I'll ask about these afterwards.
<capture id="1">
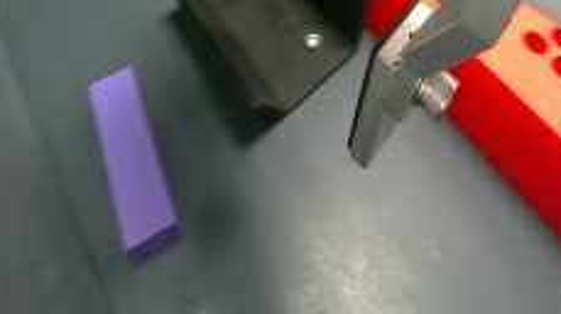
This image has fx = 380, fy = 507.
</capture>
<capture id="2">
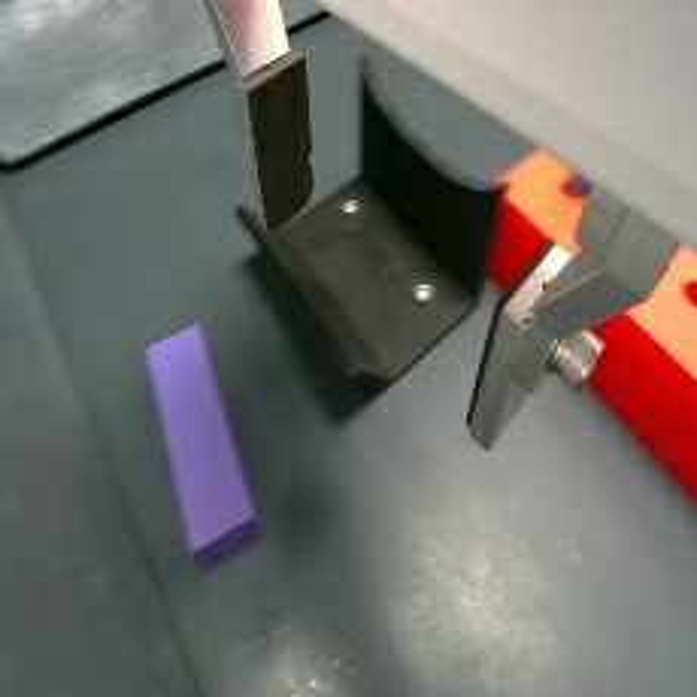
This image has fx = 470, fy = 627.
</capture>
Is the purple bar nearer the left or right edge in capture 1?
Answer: left
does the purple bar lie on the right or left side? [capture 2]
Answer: left
